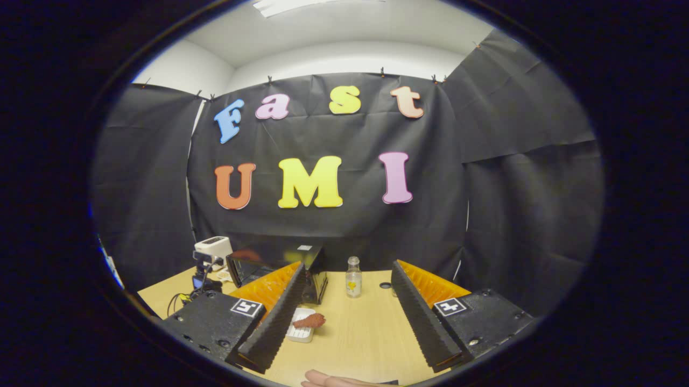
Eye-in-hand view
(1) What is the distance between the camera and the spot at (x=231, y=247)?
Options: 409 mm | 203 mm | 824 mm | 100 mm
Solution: 824 mm
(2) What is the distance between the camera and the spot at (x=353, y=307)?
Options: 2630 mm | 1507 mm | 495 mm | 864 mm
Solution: 495 mm
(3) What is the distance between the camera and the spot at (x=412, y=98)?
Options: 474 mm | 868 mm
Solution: 868 mm
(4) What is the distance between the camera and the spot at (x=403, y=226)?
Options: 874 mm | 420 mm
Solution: 874 mm
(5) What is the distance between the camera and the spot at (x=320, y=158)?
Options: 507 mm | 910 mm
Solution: 910 mm
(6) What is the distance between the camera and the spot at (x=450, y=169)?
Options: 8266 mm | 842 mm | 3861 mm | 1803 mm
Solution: 842 mm
